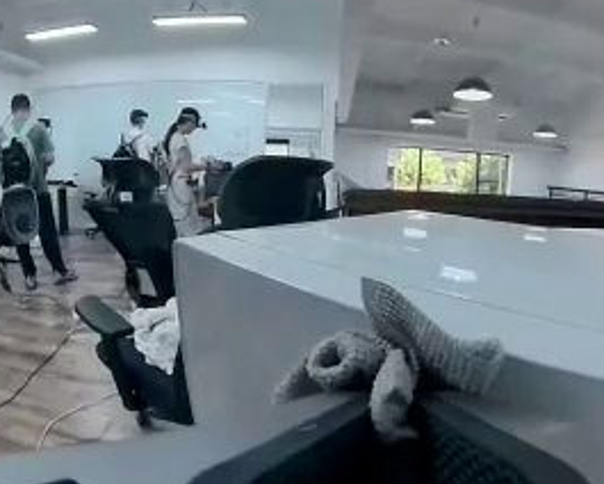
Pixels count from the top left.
the point at (281, 78) z-depth (centimetres):
513
camera depth of the grey cloth located at (402, 357) (centimetres):
10
sensor-to-point at (137, 5) distance (centimetres):
483
depth at the point at (133, 106) (centimetres):
525
which nearer the point at (151, 316) vs the point at (434, 17):
point at (151, 316)
the point at (183, 291) depth (from camera) (centimetres):
23
est. distance the grey cloth located at (402, 357) to the point at (502, 49) (centimetres):
641
